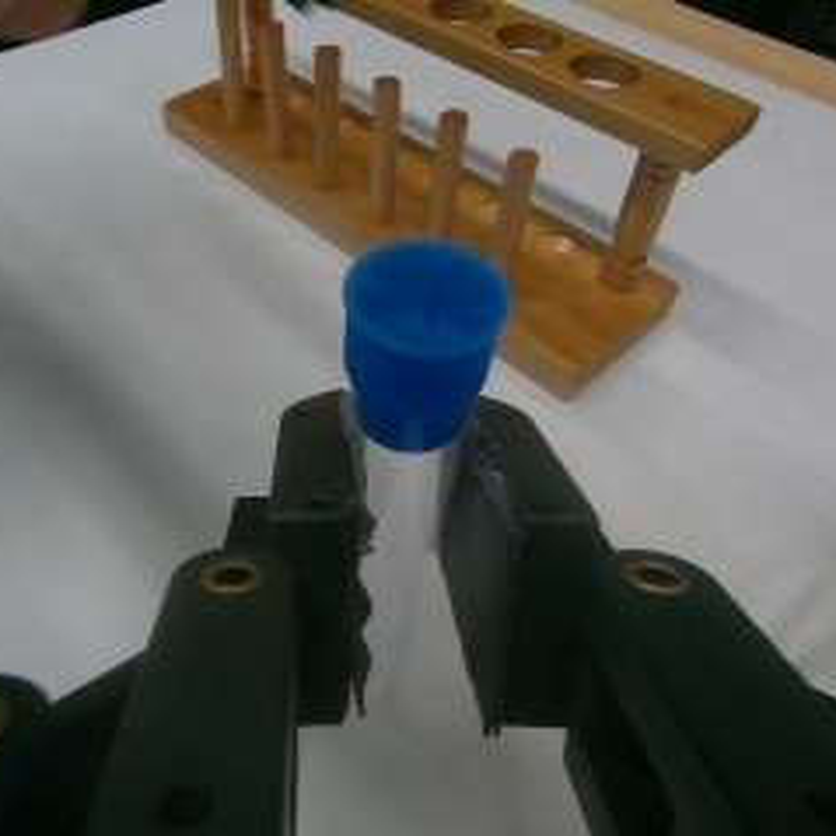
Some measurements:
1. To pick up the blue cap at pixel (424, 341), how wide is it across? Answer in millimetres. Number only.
12
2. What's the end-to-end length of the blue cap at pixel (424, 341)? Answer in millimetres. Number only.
20
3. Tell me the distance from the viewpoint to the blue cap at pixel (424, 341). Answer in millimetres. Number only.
60
